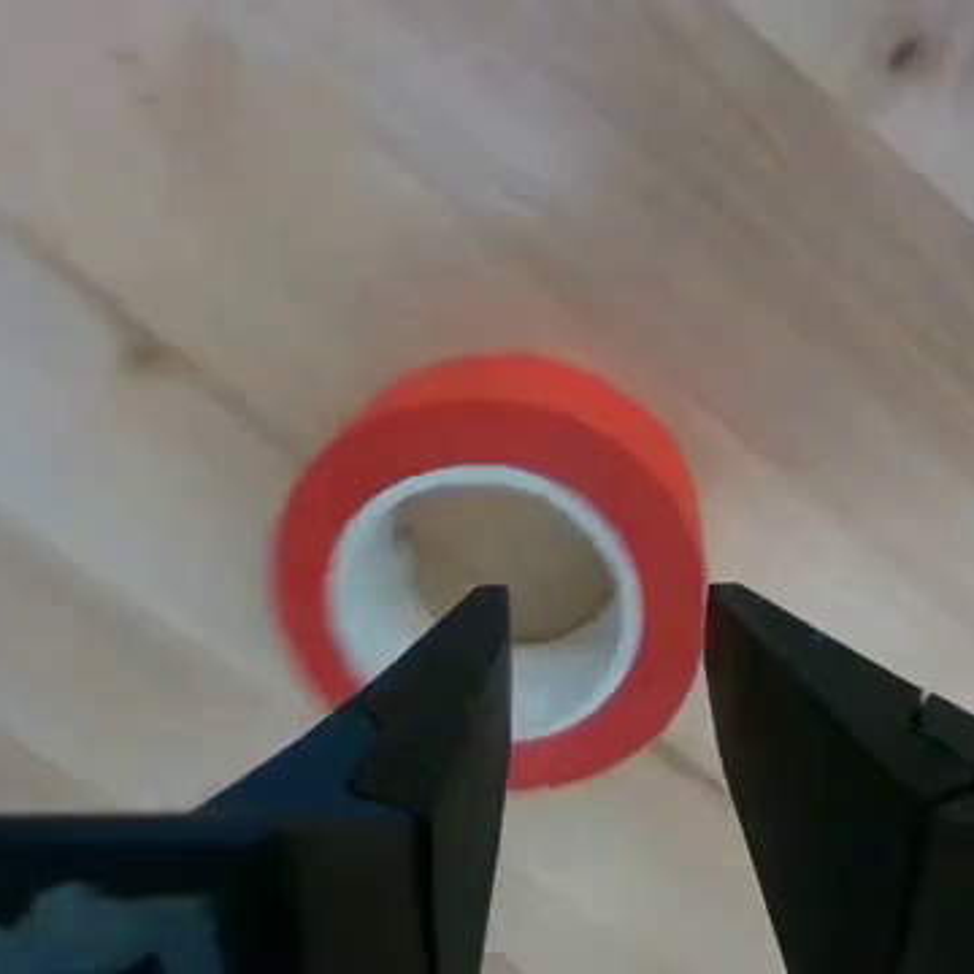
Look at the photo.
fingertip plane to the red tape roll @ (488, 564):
0.038 metres.
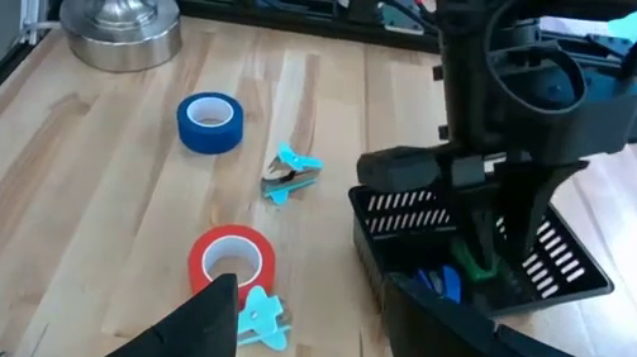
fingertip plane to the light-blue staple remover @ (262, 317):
0.121 metres.
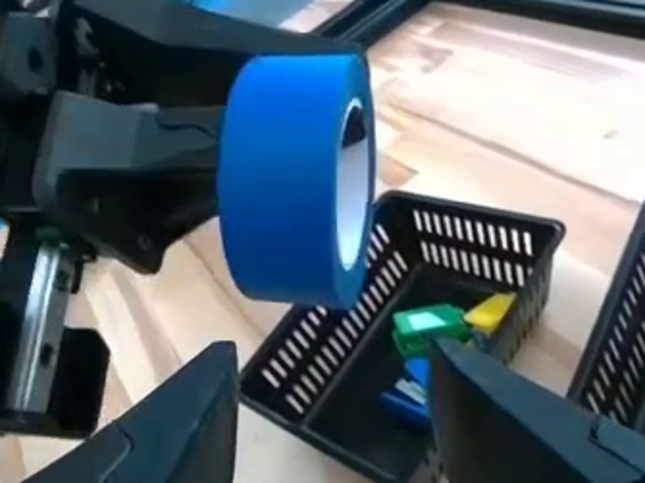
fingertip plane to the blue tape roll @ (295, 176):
0.032 metres.
